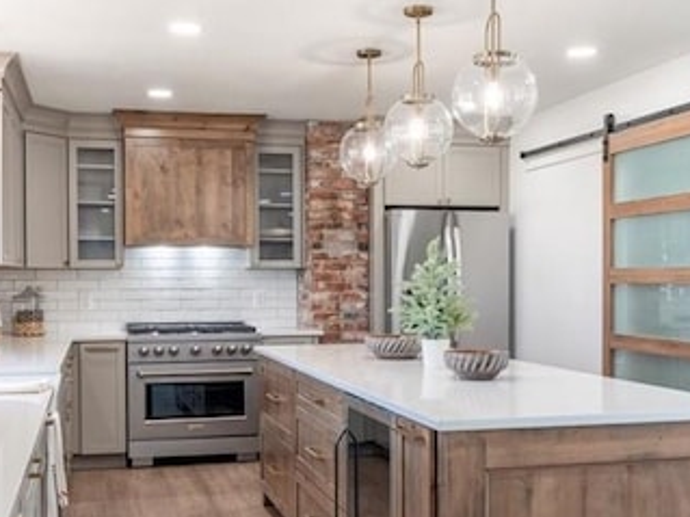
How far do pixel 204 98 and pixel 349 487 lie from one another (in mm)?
3332

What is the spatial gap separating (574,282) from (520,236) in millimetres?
810

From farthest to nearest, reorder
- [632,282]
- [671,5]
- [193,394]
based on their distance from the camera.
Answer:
1. [193,394]
2. [632,282]
3. [671,5]

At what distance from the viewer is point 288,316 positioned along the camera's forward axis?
23.0ft

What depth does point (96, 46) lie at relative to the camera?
4658mm

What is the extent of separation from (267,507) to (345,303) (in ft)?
6.88

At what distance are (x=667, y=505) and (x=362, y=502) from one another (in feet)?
3.40

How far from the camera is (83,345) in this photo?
6091mm

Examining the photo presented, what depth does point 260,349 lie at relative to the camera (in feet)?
16.4

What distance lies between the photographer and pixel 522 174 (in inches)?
266

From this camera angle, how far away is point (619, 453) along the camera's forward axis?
2.57m

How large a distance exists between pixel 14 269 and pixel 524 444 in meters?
4.81

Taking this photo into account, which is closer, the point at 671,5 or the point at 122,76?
the point at 671,5

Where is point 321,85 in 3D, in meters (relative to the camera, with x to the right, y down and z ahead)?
(-0.14, -1.01, 5.59)

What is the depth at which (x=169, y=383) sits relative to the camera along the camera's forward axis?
6.19 metres

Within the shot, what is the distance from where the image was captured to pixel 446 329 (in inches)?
143

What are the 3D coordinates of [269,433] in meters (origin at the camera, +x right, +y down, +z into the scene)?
(-0.40, 0.93, 4.95)

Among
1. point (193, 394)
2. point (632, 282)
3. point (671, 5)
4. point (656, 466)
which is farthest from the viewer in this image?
point (193, 394)

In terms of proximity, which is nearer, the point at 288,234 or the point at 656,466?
the point at 656,466

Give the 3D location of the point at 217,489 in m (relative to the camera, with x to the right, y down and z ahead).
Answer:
(-0.75, 1.36, 5.51)

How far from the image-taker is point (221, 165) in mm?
6564

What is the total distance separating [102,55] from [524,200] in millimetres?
3195

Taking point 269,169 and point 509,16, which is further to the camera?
point 269,169
